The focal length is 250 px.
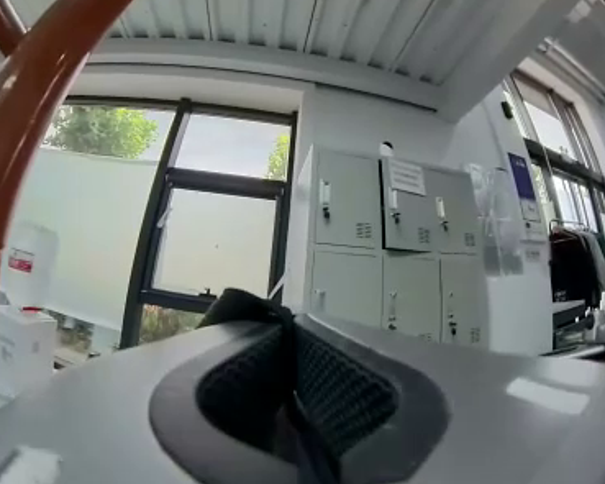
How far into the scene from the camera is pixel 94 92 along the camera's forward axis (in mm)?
1521

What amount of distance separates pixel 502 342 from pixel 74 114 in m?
3.454

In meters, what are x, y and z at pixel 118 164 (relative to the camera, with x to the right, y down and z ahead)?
(-1.416, -0.542, 1.561)

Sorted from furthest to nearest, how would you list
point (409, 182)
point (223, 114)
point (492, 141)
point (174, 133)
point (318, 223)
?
point (492, 141)
point (223, 114)
point (174, 133)
point (409, 182)
point (318, 223)

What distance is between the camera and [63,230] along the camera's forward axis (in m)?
1.399

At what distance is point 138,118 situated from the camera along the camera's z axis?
1643mm

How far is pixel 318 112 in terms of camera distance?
163.9 centimetres

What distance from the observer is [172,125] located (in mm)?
1617

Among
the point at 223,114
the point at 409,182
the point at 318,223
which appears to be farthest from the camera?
the point at 223,114

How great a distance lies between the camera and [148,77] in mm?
1425

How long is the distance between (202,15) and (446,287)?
2.246 metres

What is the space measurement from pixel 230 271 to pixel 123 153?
49.60 inches

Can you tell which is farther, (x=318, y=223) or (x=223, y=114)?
(x=223, y=114)

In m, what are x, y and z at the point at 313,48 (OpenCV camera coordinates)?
(0.103, -1.490, 1.552)

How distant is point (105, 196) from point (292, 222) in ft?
4.605

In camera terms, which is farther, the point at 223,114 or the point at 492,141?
the point at 492,141

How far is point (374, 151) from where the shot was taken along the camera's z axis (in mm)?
1654

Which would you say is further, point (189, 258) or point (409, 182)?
point (189, 258)

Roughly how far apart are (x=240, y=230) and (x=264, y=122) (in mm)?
938

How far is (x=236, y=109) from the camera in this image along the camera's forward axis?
1.806m

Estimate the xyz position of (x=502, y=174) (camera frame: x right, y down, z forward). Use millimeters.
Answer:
(1375, -401, 1394)

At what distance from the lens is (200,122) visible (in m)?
1.756

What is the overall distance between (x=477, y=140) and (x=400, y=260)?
1809mm
